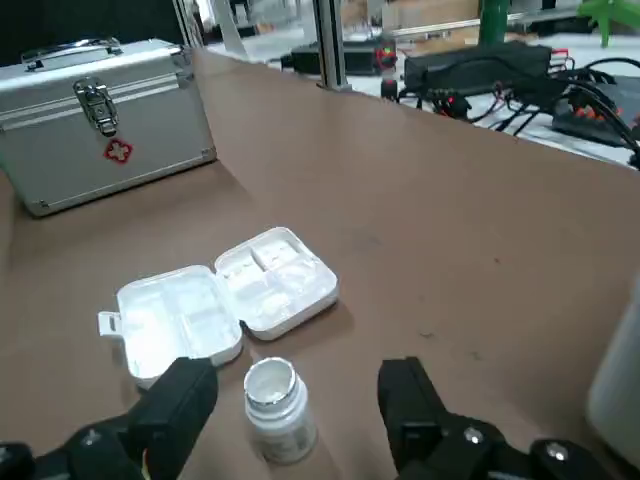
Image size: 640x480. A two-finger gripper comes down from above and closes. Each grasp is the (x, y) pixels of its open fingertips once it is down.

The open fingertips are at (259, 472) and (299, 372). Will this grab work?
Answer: Yes

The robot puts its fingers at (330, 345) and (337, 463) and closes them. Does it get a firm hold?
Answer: No

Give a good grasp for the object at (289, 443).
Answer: [[231, 438], [328, 397]]

